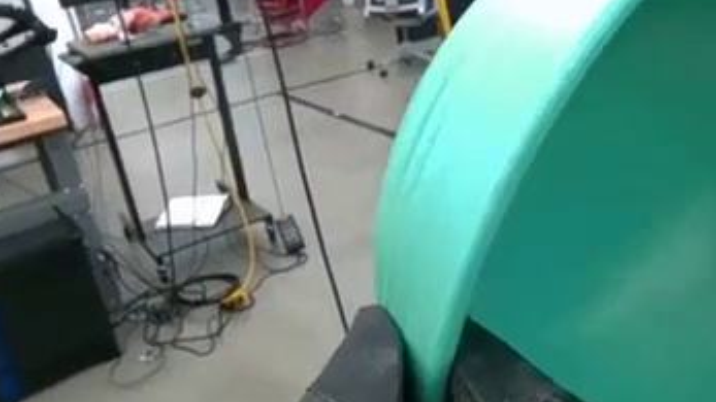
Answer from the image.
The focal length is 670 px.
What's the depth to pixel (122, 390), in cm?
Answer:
215 centimetres
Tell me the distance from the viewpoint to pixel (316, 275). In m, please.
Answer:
2.66 metres
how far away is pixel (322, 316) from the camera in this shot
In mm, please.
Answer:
2393 millimetres
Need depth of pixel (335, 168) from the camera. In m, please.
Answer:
3.70 metres
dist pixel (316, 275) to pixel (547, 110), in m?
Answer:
2.61 metres
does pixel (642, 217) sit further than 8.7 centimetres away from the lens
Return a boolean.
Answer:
true
